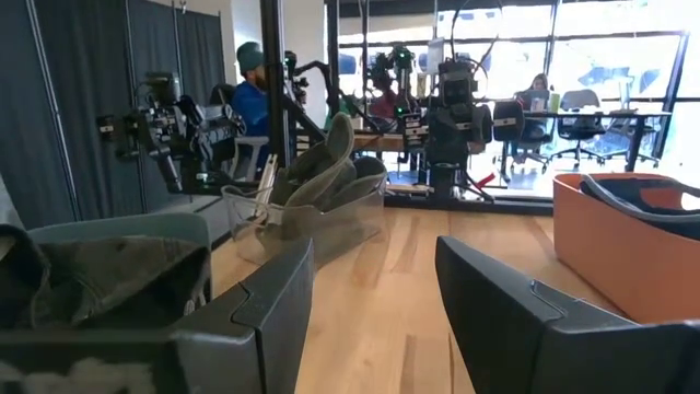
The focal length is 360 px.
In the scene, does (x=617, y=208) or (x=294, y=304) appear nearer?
(x=294, y=304)

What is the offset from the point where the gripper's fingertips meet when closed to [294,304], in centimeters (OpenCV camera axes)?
(-2.3, 0.6, -2.8)

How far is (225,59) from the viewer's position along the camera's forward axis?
11.790 feet

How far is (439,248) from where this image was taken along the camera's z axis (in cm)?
10.4

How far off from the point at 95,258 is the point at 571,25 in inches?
181.11

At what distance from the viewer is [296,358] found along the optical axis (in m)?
0.085

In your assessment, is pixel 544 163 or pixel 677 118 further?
pixel 544 163

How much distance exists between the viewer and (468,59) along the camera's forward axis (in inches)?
22.90

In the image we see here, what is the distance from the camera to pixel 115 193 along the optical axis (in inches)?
104.59

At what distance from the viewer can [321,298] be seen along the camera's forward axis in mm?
442

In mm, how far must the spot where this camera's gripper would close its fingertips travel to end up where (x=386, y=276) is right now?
394

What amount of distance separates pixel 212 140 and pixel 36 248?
68.3cm

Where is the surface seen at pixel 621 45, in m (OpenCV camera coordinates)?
(2.772, -1.547, 3.581)

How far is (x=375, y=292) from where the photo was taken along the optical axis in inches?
17.83

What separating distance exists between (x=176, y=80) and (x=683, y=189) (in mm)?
941

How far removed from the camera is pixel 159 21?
2.879 metres

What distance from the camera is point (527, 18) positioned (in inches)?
149.13

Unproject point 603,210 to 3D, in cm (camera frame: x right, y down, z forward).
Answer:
(29.2, 1.5, 40.6)

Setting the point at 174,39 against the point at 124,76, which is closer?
the point at 124,76

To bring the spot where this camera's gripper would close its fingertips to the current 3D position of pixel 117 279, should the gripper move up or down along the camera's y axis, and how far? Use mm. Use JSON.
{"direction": "down", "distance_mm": 50}

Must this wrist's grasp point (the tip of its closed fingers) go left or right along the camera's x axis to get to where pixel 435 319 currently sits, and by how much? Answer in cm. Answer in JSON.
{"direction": "right", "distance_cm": 8.7}

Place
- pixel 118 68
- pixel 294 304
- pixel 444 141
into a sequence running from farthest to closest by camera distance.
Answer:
pixel 118 68, pixel 444 141, pixel 294 304

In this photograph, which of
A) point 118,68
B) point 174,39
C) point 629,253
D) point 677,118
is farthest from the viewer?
point 677,118

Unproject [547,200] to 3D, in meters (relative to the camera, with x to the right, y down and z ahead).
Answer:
(0.422, 0.007, 0.754)

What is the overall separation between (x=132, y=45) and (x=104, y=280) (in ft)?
9.870

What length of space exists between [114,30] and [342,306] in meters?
2.991

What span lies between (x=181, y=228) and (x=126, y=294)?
105 mm
